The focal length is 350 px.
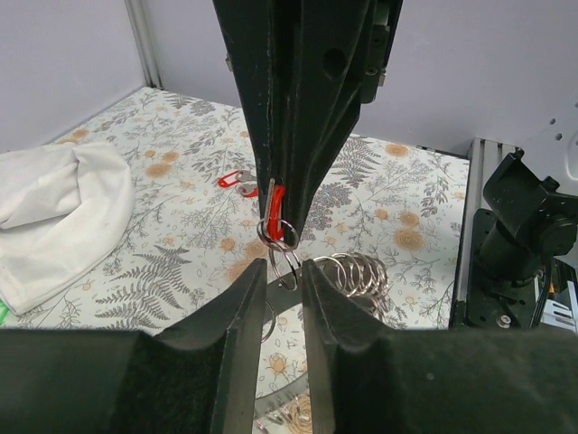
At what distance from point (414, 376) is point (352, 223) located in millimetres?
466

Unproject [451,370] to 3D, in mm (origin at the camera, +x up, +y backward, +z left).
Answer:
(-14, -32, -15)

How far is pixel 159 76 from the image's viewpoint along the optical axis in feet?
2.775

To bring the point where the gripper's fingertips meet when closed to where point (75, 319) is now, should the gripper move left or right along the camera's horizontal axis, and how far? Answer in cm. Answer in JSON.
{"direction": "left", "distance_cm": 23.2}

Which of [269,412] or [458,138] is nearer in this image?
[269,412]

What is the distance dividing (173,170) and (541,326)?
54.1 centimetres

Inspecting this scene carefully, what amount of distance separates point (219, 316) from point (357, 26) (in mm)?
93

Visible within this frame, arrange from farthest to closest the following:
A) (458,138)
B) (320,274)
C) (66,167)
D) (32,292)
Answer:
1. (458,138)
2. (66,167)
3. (32,292)
4. (320,274)

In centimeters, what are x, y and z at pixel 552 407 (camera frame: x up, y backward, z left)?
(-1.6, -3.0, -2.3)

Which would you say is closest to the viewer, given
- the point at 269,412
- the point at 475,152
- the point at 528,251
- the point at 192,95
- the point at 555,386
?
the point at 555,386

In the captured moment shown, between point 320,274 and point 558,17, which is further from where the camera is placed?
point 558,17

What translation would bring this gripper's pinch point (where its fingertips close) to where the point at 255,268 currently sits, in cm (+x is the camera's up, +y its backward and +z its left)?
(0.1, 1.6, 1.0)

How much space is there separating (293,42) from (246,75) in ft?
0.063

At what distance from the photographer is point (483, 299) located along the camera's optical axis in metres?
0.393

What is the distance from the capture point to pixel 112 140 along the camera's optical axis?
25.14 inches

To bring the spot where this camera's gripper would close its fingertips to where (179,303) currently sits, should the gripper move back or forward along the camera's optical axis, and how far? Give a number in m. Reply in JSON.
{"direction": "forward", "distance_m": 0.248}

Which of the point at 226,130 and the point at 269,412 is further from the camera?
the point at 226,130

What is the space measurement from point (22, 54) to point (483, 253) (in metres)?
0.766

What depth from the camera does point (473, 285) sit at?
1.337 feet

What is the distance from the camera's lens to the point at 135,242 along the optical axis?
1.512ft

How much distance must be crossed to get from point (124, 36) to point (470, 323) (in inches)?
33.16

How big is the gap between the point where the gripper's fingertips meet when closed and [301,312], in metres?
0.255

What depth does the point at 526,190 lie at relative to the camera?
0.329m

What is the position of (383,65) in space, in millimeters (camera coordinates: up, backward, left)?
(67, -149, -39)

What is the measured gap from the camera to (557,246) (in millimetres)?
331

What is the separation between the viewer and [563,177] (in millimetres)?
300

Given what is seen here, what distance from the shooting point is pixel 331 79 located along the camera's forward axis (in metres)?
0.117
